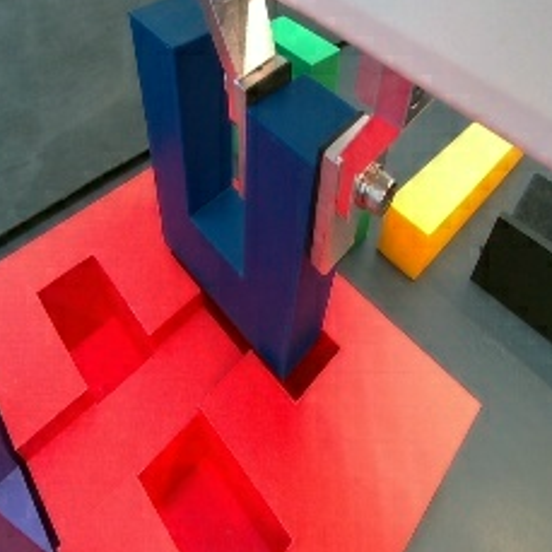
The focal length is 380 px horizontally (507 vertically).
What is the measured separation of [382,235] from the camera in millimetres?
298

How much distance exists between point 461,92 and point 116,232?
0.210 meters

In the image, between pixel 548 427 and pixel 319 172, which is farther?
pixel 548 427

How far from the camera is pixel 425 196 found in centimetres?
28.8

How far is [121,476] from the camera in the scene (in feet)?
0.540

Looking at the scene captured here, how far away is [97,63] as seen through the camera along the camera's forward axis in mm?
338

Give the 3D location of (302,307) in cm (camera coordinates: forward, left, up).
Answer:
(16.0, -1.1, -1.0)

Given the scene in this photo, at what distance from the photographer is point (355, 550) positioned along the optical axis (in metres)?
0.144

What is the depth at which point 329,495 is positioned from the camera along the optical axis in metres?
0.155

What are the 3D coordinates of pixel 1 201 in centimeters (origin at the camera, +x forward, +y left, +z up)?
(29.5, 21.9, 4.5)

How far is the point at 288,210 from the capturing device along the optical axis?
13.3 centimetres

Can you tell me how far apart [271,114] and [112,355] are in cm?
16.9

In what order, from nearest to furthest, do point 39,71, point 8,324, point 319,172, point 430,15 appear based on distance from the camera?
point 430,15, point 319,172, point 8,324, point 39,71

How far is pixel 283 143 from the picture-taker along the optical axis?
12.1 centimetres

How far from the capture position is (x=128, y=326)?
229 millimetres

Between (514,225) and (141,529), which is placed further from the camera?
(514,225)

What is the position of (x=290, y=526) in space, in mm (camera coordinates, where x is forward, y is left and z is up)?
(148, -6, -75)

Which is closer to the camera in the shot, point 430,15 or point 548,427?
point 430,15

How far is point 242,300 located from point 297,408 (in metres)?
0.046

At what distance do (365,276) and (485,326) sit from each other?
8.9 centimetres

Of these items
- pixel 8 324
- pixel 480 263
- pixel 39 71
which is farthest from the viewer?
pixel 39 71

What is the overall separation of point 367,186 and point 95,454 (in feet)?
0.485

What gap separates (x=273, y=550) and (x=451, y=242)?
0.238 meters
